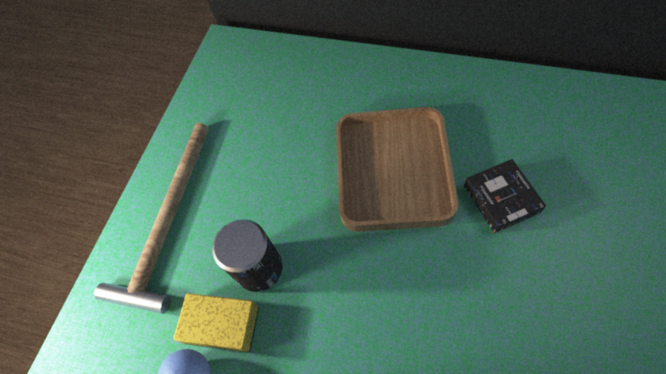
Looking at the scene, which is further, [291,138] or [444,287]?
[291,138]

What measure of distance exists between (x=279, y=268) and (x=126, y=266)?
0.832ft

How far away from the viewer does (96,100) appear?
6.030 feet

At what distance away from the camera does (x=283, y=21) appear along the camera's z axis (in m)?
0.93

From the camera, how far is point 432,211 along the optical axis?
0.70 metres

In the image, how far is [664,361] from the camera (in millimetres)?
575

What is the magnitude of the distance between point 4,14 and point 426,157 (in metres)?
2.36

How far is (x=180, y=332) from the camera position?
61.9 cm

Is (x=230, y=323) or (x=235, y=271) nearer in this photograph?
(x=235, y=271)

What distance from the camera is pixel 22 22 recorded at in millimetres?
2113

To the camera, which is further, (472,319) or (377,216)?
(377,216)

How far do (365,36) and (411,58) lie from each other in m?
0.12

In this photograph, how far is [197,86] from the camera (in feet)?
2.86

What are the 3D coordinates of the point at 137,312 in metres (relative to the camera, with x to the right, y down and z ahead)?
(-0.294, 0.189, 0.678)

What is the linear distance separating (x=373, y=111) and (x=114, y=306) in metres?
0.52

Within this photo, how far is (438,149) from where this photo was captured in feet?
2.46

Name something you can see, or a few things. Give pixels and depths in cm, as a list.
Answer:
- box (504, 195): 67.2 cm
- sponge (217, 322): 62.0 cm
- can (247, 255): 58.3 cm
- tray (395, 170): 73.9 cm

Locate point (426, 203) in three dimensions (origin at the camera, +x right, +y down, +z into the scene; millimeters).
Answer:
(146, 26, 706)
